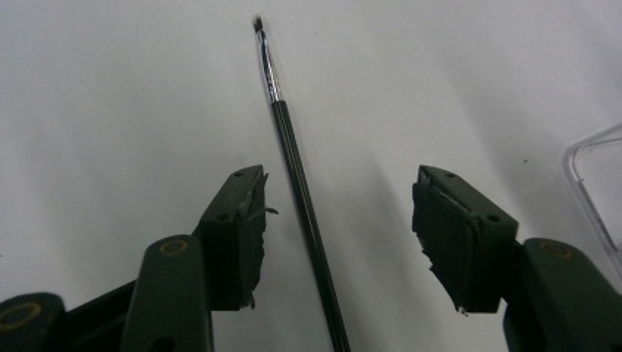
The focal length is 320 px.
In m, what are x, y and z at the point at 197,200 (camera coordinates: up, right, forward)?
(-0.009, -0.043, 0.121)

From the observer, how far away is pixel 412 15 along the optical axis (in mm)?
131

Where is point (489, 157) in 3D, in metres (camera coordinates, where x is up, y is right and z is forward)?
(0.007, 0.072, 0.128)

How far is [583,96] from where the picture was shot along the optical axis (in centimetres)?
13.2

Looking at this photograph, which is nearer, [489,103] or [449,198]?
[449,198]

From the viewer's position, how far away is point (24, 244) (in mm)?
117

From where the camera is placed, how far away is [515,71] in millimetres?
131

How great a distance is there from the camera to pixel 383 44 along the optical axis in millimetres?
129

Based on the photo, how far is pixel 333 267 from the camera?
0.12 metres

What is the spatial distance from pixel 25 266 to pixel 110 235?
32 mm

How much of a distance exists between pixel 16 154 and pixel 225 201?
0.333 feet

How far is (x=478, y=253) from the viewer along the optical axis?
0.07m

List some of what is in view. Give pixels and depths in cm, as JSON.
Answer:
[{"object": "thin paintbrush", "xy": [297, 176], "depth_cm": 12.3}, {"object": "white table", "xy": [110, 88], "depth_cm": 12.3}]

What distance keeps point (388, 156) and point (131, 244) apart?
0.10m

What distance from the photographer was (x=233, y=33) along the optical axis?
12.7cm

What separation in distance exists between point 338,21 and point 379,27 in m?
0.02

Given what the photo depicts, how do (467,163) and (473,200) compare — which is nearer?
(473,200)
